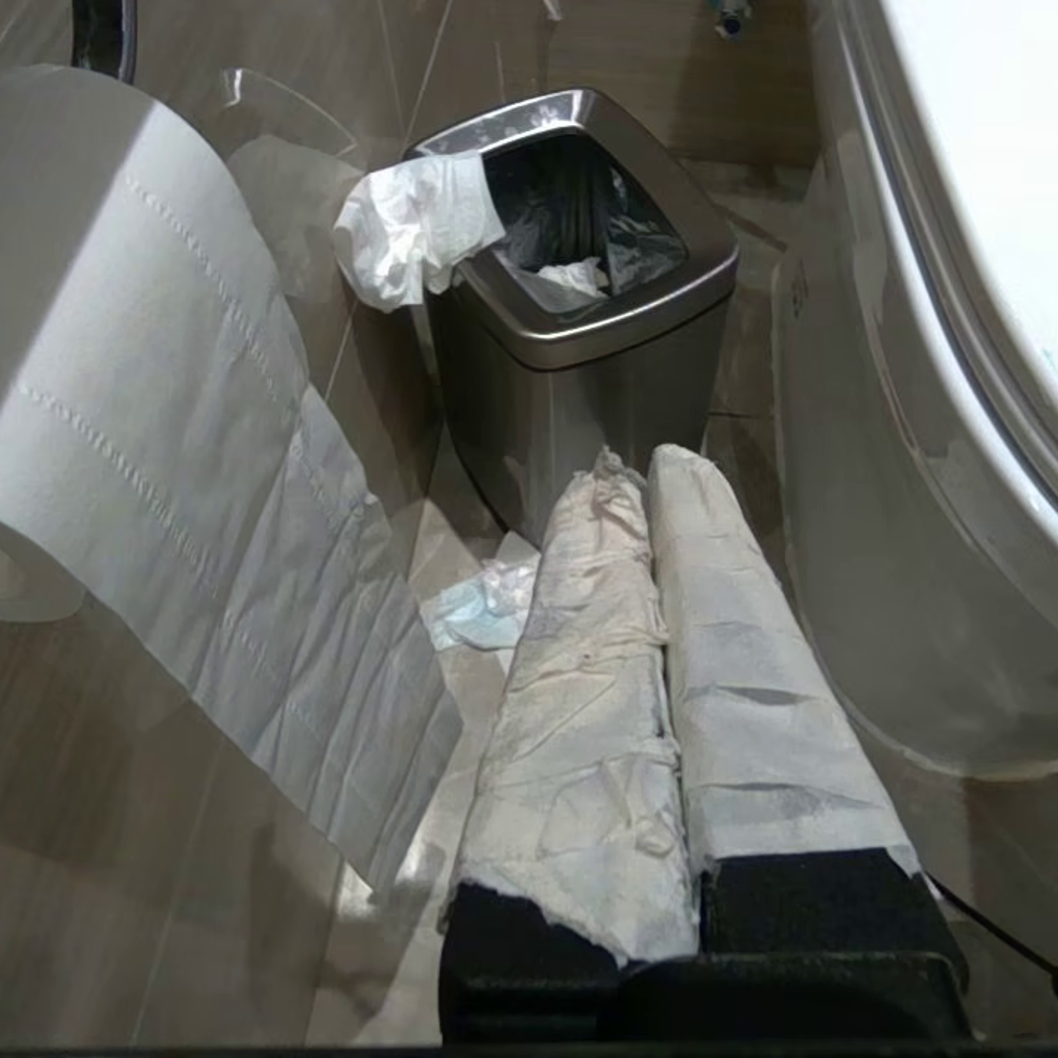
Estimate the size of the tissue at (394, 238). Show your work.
Actual span ≈ 10.3 cm
Edge pixels: (338, 256), (493, 207)
Span in pixels = √((493 - 338)² + (256 - 207)²) = 163 px
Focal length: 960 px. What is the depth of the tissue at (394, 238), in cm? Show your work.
Depth = focal length · actual span / span in pixels = 960 · 10.3 / 163 = 60.7 cm
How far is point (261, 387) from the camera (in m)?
0.25
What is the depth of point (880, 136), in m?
0.48
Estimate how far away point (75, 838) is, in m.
0.38
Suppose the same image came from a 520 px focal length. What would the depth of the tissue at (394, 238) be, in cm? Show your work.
Depth = focal length · actual span / span in pixels = 520 · 10.3 / 163 = 32.9 cm
